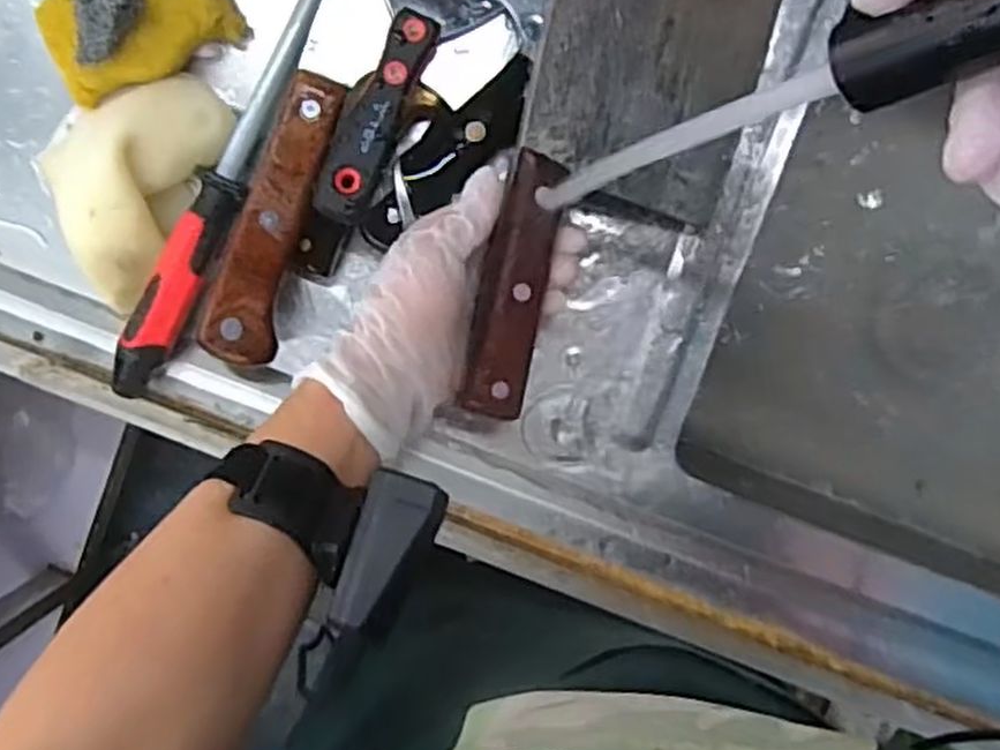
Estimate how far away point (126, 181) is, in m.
0.497
